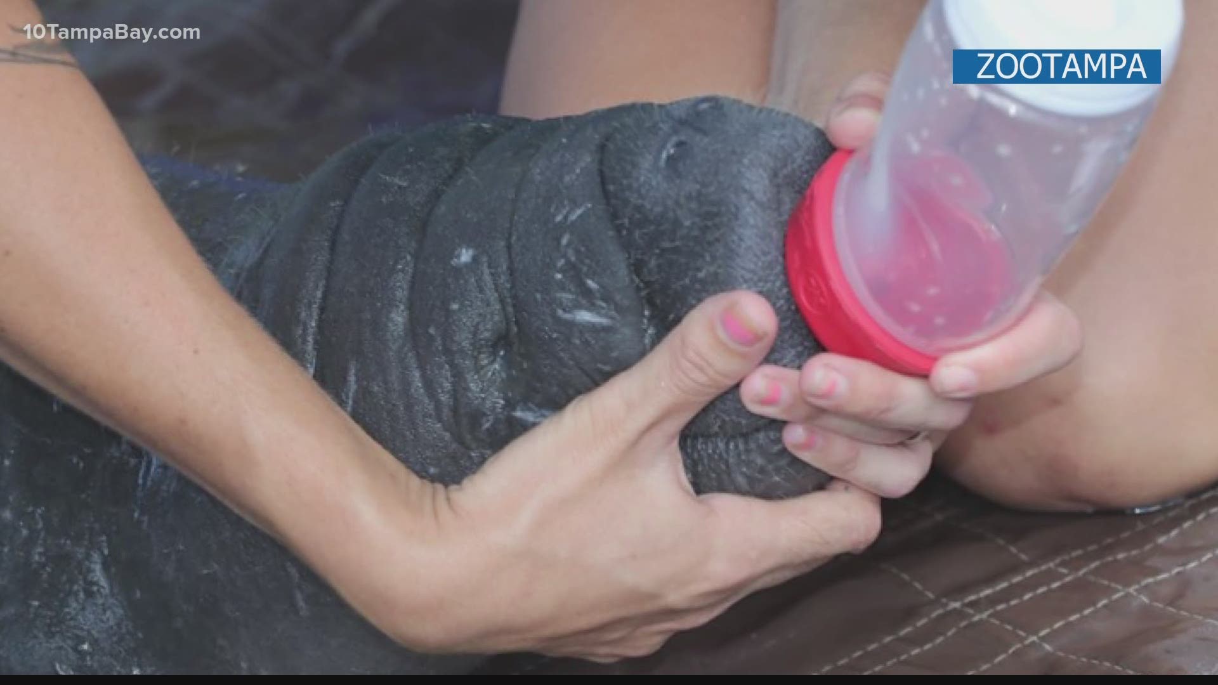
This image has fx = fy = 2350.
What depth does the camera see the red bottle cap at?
Looking through the camera, the red bottle cap is about 65.9 centimetres away.
